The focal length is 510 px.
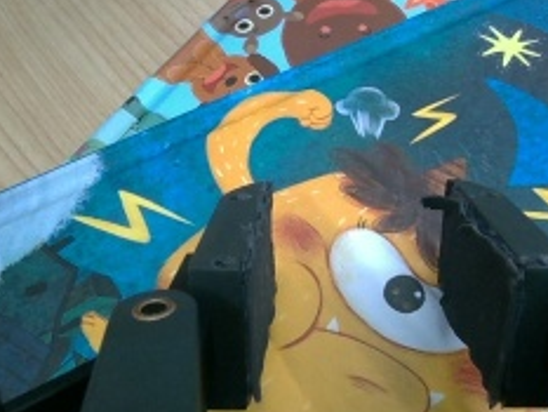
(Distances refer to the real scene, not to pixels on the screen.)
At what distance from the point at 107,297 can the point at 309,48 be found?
0.096 m

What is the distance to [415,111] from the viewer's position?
132 mm

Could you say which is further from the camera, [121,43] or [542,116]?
[121,43]

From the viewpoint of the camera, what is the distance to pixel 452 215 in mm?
86

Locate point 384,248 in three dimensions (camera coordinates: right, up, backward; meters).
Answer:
(0.025, -0.009, -0.113)

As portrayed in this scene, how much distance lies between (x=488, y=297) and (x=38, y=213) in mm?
105

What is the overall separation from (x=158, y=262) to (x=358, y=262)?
0.147ft

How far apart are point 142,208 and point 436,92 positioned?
0.082m

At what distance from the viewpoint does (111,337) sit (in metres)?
0.063

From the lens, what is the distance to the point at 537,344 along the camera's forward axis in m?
0.067

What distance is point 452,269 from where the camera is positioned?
87 millimetres

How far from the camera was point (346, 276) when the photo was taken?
0.111 meters

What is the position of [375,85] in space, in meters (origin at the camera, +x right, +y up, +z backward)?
(0.028, 0.033, -0.138)

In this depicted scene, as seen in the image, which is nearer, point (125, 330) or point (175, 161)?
point (125, 330)

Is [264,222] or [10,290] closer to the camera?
[264,222]

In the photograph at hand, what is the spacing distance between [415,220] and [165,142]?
6.7 cm

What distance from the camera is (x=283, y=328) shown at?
0.350 feet

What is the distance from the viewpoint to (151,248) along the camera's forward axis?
12.0 cm

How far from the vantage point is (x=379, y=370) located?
10.0 centimetres

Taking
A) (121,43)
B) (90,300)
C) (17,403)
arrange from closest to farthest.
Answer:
(17,403) < (90,300) < (121,43)

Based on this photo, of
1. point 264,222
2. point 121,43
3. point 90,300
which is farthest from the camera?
point 121,43

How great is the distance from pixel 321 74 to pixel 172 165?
0.160 feet

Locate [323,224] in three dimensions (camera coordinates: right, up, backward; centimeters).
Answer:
(1.2, -0.4, -11.8)
